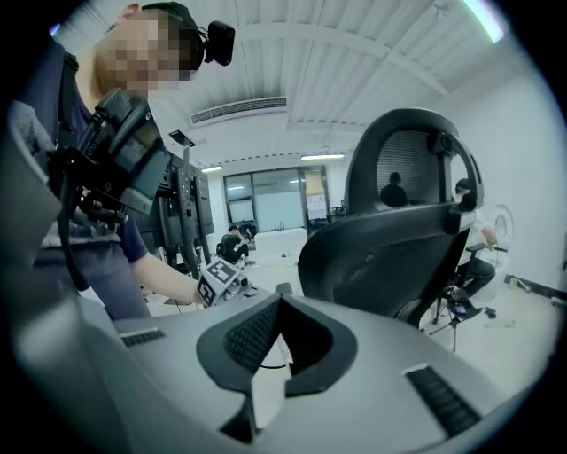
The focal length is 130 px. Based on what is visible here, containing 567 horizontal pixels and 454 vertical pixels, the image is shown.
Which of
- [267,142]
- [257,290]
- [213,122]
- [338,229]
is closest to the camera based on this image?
[338,229]

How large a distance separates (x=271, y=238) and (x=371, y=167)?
3.471 m

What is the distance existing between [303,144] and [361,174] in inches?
143.43

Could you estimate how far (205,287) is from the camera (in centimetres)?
22.6

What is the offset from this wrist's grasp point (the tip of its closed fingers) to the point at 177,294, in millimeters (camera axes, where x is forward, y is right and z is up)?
(159, -258, -126)

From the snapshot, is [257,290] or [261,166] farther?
[261,166]

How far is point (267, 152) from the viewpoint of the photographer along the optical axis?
3.440 meters

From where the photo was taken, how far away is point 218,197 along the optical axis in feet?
12.686

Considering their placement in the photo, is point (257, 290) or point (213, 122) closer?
point (257, 290)

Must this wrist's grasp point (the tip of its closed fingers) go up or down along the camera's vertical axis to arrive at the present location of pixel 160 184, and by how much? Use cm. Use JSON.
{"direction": "up", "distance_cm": 28.0}

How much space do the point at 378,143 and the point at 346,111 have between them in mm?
2889

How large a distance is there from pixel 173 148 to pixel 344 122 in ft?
11.569

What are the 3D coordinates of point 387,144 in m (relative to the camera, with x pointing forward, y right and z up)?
(0.146, 0.153, 0.115)

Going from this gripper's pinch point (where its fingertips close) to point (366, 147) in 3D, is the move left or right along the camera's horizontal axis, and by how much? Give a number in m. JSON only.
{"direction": "right", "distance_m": 0.129}

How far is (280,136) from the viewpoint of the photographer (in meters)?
2.685

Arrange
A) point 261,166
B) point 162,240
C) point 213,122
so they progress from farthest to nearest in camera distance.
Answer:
point 261,166
point 213,122
point 162,240

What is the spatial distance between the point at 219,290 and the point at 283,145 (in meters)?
3.625

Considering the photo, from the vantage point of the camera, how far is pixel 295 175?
4.145m

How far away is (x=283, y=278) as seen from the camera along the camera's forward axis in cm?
224.0

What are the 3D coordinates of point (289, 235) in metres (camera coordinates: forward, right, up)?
(3.568, 0.200, -0.293)

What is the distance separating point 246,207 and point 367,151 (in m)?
4.253

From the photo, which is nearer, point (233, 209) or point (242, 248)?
point (242, 248)

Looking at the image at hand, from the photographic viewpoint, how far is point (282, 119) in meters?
1.757

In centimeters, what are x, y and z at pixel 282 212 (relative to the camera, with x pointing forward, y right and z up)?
(427.8, 1.1, 39.3)

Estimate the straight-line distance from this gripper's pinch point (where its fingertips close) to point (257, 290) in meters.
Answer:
0.216

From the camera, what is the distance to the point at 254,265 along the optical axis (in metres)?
2.974

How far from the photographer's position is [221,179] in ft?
12.621
